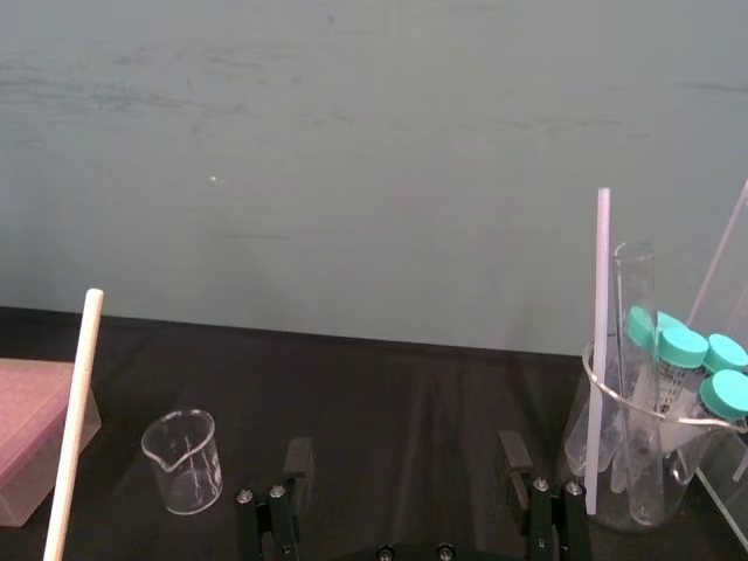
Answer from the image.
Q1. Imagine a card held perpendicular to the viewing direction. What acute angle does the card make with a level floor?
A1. 61 degrees

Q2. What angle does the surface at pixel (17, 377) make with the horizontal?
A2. 3 degrees

